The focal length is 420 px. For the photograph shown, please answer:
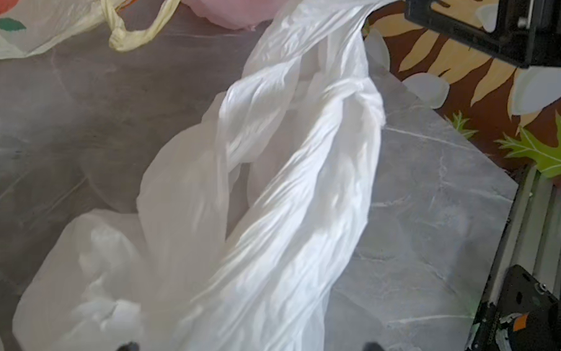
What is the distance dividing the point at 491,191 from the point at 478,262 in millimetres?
125

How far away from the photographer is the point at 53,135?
1.251ft

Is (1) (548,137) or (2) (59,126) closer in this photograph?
(2) (59,126)

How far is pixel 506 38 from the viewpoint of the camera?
253 millimetres

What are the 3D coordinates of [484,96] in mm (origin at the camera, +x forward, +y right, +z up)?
(670, 314, 119)

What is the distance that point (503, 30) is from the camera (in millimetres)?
254

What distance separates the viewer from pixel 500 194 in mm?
624

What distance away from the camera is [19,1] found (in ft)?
1.179

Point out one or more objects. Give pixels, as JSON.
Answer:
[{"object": "knot", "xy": [337, 95]}]

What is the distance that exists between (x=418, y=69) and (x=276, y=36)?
567 millimetres

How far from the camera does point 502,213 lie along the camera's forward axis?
60.4 cm

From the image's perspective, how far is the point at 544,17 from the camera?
0.240 meters

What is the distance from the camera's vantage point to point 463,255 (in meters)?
0.531

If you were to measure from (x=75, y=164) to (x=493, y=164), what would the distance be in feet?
1.888

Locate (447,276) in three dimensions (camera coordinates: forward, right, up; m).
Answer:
(0.503, 0.185, -0.104)

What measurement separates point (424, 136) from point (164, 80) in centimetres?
37.5
